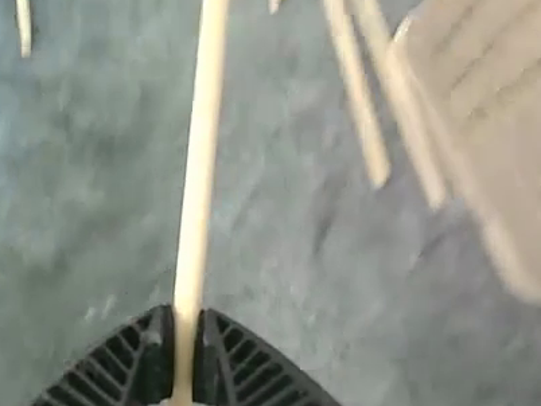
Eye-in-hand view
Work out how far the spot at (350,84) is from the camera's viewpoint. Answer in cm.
29.7 centimeters

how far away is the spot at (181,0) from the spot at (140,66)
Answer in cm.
3.9 centimeters

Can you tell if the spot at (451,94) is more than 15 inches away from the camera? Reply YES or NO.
NO

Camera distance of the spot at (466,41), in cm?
23.6 centimeters

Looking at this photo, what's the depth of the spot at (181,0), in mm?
301 millimeters

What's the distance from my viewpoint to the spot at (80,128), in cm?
28.4 centimeters

